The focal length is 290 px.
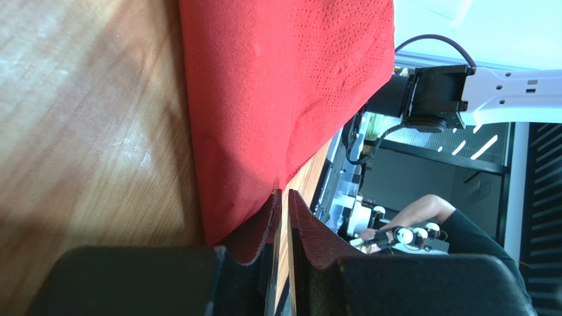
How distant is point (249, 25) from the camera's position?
2.60 inches

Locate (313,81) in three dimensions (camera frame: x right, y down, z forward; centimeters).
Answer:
(1.1, -3.0, 10.9)

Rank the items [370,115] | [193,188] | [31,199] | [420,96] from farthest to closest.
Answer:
[370,115]
[420,96]
[193,188]
[31,199]

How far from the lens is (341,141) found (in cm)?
39.9

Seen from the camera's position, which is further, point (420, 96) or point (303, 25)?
point (420, 96)

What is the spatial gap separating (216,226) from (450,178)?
4705 mm

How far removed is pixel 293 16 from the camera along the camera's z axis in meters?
0.09

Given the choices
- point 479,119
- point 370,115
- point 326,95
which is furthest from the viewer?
point 370,115

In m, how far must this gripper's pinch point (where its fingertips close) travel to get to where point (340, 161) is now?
0.29

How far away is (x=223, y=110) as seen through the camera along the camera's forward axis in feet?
0.24

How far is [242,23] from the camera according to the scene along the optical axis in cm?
6.4

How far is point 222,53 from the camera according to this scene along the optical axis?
2.56 inches

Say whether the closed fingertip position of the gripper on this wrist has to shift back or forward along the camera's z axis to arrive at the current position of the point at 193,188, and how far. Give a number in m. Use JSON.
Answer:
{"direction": "back", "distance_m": 0.062}

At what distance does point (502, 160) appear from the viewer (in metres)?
3.70

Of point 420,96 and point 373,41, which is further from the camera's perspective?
point 420,96

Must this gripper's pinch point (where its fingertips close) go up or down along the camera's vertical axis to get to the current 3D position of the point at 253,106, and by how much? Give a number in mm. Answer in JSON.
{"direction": "up", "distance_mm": 34}

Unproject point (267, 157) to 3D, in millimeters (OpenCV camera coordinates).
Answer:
(-6, -1, 102)

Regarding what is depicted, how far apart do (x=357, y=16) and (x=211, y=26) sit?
0.06 meters

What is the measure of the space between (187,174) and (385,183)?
4.50 meters

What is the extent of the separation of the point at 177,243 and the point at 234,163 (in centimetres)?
3.1

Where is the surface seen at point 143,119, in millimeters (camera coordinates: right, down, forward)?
(-31, -9, 62)

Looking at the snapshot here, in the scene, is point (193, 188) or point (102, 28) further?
point (193, 188)

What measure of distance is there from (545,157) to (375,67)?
434.5 cm

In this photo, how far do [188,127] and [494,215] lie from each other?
13.861 ft

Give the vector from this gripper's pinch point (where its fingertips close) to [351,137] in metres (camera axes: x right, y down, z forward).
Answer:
(0.098, -0.053, 0.270)

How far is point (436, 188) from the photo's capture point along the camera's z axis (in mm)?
4110

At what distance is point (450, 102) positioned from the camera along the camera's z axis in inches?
14.17
